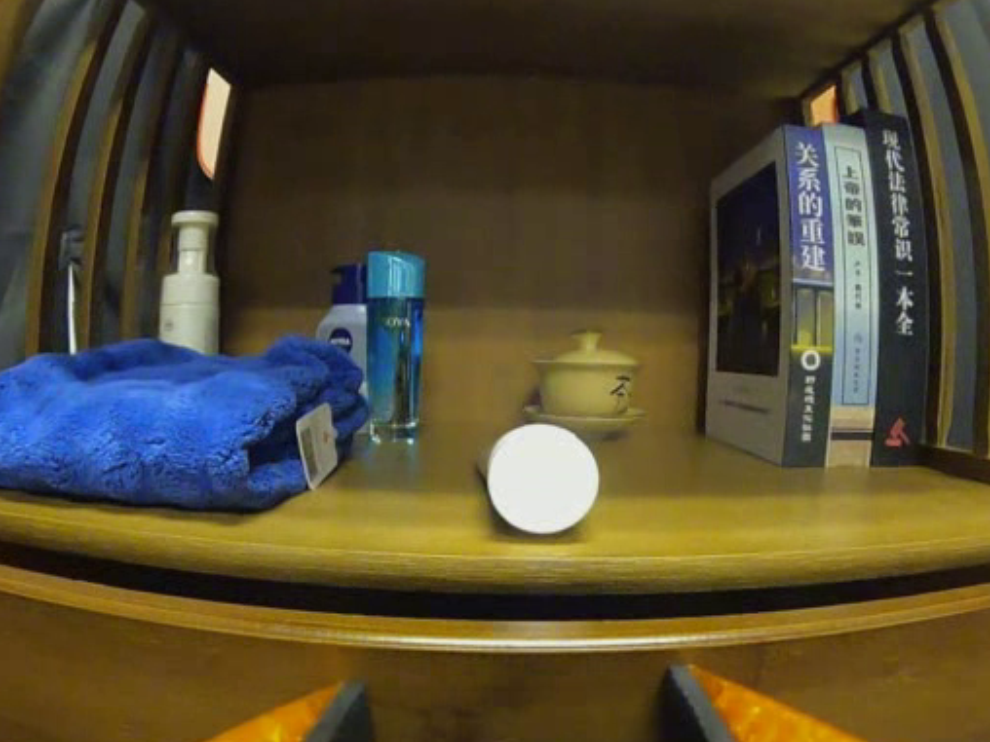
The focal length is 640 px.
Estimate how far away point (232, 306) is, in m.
0.57
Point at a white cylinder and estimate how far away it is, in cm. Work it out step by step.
Pixel: (540, 466)
Endpoints: (492, 500), (592, 457)
Apparent size = √((592 − 492)² + (500 − 457)²) = 109 px
Actual size ≈ 4.0 cm
Distance from the camera = focal length × actual size / apparent size = 640 × 4.0 / 109 = 23.5 cm
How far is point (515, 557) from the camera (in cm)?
19.9
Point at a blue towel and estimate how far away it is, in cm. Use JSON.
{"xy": [133, 423], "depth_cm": 21.4}
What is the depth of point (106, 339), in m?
0.37
